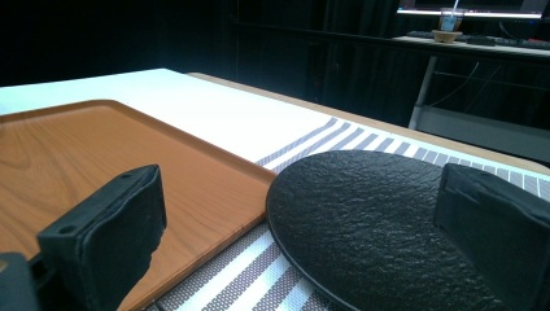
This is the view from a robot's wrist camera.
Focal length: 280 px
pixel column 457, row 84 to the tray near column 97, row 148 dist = 74 in.
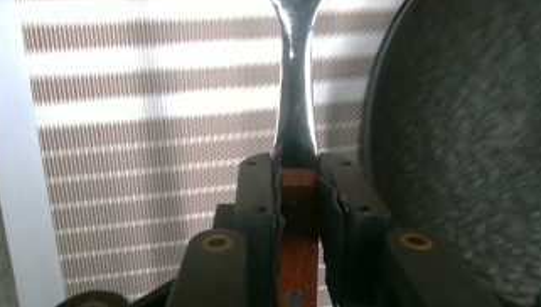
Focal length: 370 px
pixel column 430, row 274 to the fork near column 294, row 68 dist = 2 in.
